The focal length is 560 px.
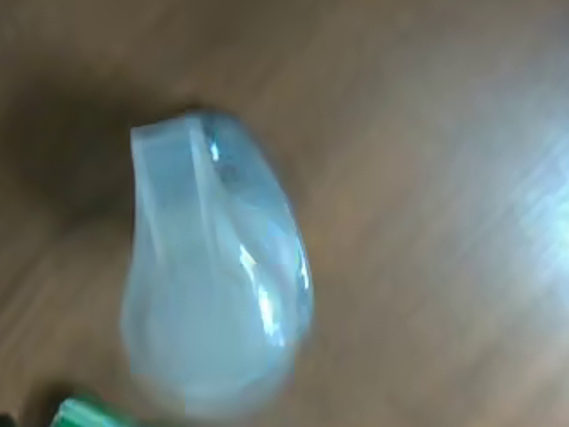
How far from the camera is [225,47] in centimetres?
25.4

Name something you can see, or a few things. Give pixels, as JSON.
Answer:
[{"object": "spray bottle", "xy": [213, 263]}]

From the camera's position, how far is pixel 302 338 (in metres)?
0.283

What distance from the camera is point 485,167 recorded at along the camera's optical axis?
10.62 inches

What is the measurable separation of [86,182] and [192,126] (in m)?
0.058

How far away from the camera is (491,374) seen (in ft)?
0.957

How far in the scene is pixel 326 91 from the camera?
0.853 feet

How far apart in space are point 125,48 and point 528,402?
27.3 cm

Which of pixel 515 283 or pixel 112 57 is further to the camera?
pixel 515 283

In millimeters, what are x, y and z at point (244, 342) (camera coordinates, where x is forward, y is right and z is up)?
(282, -20, -66)

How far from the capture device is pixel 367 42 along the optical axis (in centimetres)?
25.7

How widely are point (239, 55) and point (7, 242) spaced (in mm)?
142

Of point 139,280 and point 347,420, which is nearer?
point 139,280

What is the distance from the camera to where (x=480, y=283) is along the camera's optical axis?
281mm

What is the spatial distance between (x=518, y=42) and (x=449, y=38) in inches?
1.28

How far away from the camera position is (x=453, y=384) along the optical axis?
0.958 feet

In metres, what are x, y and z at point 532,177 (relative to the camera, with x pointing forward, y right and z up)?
(0.272, 0.121, 0.017)

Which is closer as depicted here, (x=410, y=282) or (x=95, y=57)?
(x=95, y=57)
